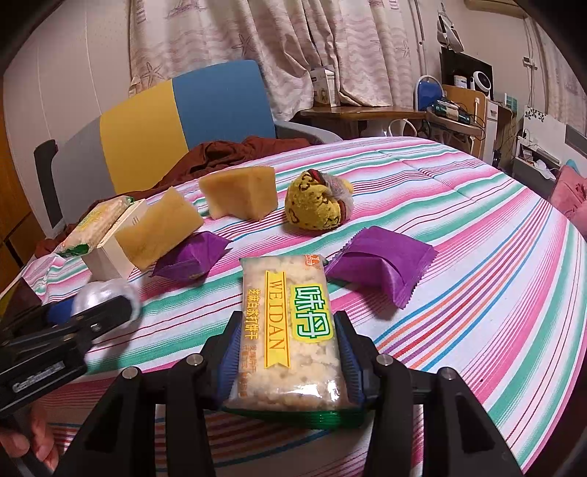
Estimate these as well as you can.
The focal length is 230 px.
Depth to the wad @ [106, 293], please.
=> Maybe 119 mm.
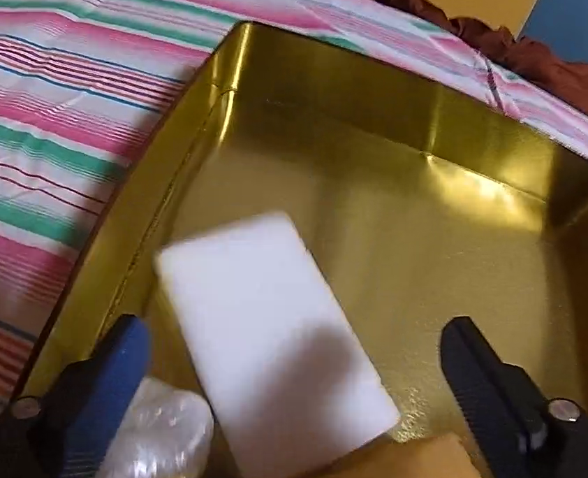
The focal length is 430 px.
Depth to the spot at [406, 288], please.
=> Maybe 207 mm.
